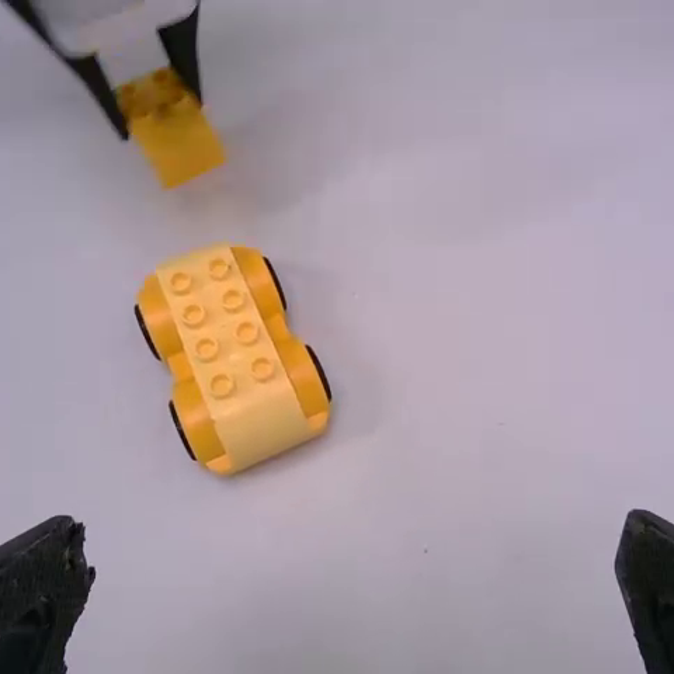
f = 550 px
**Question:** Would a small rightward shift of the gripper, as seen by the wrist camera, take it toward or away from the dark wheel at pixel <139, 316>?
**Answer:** away from

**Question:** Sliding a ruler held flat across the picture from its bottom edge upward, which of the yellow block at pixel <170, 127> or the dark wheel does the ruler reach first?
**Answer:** the dark wheel

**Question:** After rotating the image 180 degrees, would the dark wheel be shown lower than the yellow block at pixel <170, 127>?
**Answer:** no

